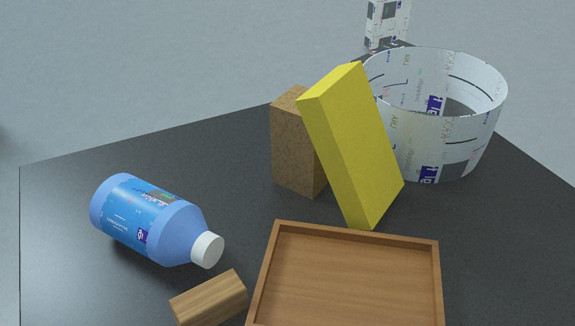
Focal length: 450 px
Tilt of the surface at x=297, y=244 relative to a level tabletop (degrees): 0 deg
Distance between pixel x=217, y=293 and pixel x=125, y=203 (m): 0.12 m
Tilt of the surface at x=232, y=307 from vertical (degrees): 0 deg
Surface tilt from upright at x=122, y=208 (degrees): 56 deg
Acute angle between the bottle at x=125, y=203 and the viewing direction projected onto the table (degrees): 58 deg
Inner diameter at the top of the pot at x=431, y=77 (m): 0.16 m
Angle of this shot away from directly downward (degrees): 50 deg
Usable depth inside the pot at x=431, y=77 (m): 0.09 m
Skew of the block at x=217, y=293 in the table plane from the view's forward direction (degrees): 58 deg
